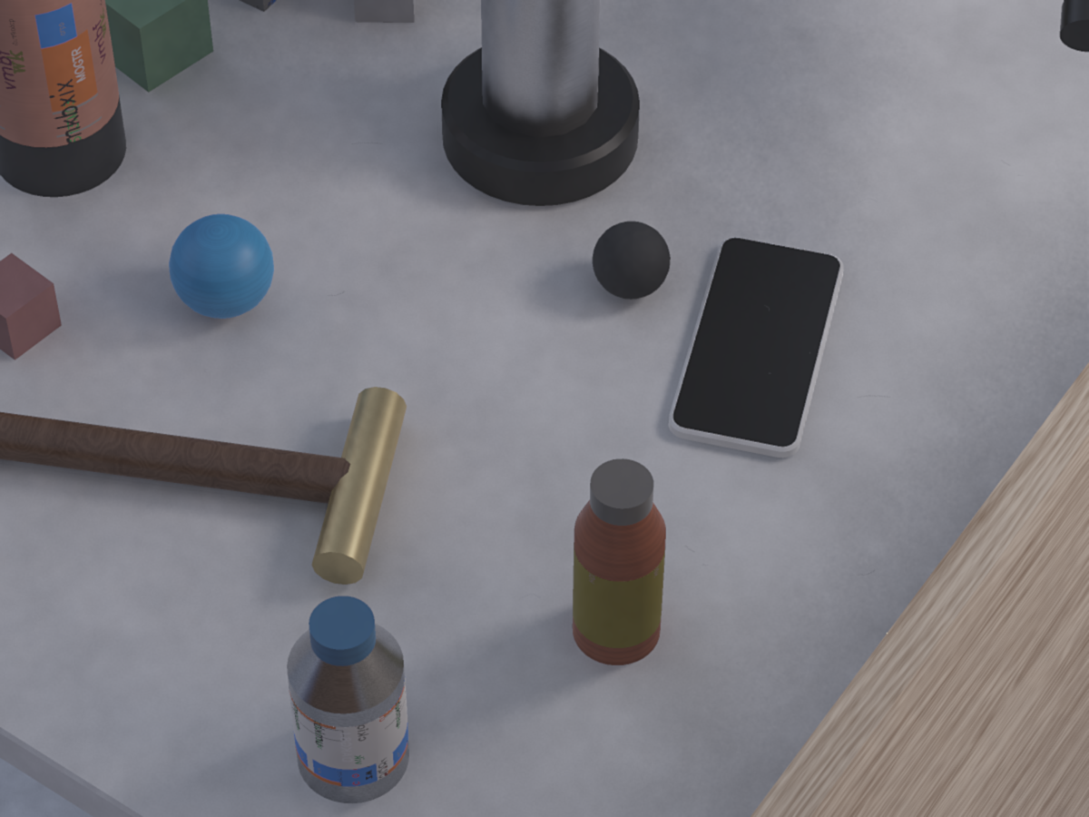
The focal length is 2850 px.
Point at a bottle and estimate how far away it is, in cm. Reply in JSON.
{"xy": [618, 565], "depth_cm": 135.1}
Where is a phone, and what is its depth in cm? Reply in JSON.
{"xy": [757, 348], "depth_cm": 153.7}
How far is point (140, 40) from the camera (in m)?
1.644
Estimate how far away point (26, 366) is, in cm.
153.8
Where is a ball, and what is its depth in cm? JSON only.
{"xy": [221, 266], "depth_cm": 151.9}
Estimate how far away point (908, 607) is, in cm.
121.5
